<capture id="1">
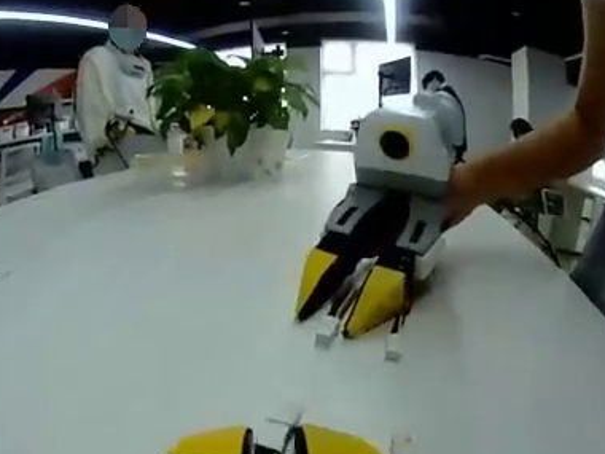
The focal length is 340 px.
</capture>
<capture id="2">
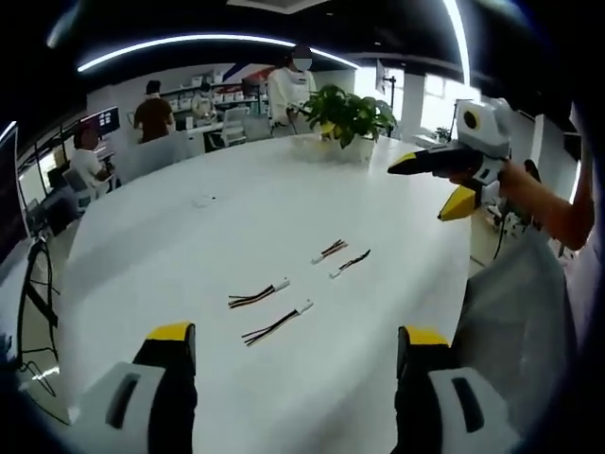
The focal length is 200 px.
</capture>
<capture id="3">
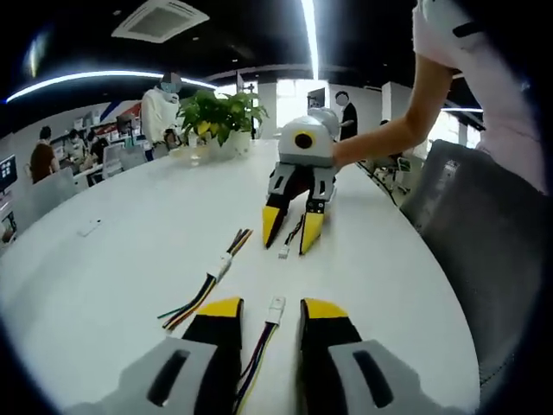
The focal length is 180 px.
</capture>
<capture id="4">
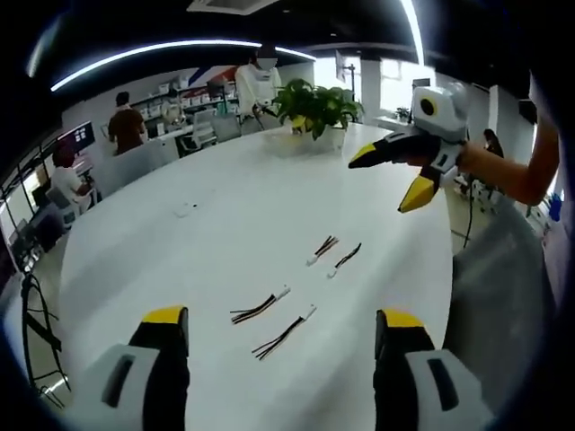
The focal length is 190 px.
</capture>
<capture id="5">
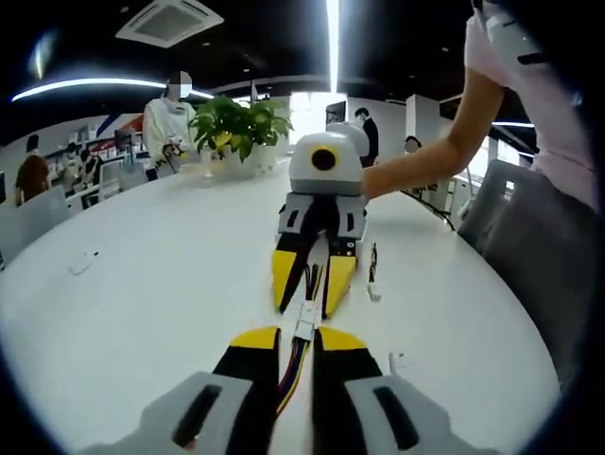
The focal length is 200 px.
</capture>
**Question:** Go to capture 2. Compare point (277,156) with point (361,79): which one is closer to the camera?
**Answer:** Point (277,156).

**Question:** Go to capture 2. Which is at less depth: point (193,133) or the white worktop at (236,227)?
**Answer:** The white worktop at (236,227).

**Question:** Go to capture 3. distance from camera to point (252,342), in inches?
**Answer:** 4.0 in.

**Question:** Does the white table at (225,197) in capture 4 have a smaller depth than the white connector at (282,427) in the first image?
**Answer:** No.

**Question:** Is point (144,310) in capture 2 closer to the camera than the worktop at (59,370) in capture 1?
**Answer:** No.

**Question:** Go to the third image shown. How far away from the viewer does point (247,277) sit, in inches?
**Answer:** 6.4 in.

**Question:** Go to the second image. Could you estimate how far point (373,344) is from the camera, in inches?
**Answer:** 8.0 in.

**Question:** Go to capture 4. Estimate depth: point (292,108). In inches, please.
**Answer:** 25.1 in.

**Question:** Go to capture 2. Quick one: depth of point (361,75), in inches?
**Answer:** 149.6 in.

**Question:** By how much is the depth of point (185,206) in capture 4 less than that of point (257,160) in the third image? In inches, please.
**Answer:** 8.7 in.

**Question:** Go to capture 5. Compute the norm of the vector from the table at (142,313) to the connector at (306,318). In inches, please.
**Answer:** 5.5 in.

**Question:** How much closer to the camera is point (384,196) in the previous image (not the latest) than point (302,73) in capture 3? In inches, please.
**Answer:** 125.9 in.

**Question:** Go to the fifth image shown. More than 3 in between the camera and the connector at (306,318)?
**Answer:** Yes.

